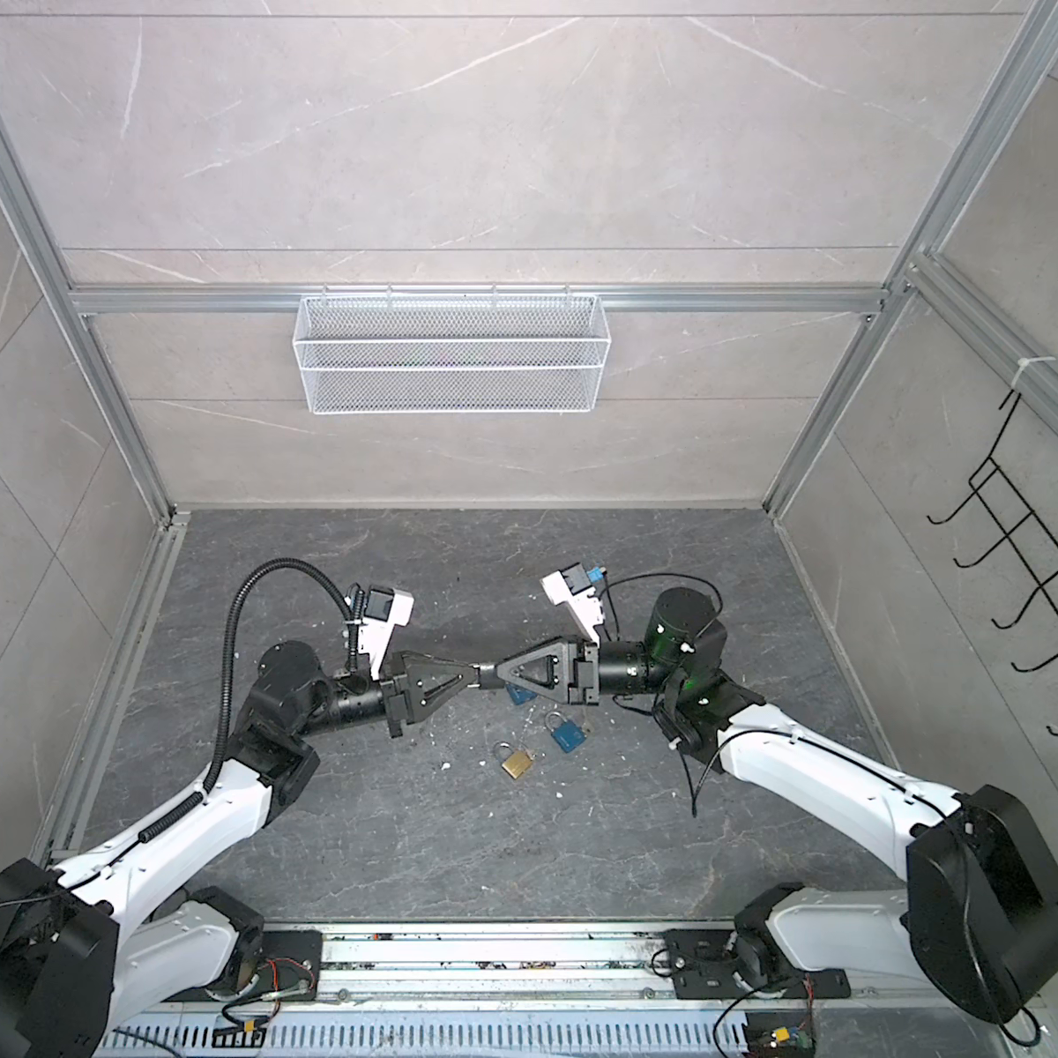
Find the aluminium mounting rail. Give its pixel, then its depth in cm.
(374, 966), 76.4 cm
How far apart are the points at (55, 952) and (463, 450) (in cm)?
93.0
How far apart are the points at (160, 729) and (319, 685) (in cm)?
47.9
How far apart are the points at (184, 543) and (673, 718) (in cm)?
91.2
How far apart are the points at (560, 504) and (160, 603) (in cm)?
75.8
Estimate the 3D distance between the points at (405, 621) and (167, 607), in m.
0.61
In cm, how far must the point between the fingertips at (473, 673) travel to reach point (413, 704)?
7.5
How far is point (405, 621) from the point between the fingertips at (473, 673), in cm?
10.1
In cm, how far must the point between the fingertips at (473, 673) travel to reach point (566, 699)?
10.3
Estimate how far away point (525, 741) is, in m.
0.93
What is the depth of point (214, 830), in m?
0.53
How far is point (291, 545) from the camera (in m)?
1.18
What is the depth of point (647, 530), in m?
1.20
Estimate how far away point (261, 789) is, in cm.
57.6
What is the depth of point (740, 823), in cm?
86.1
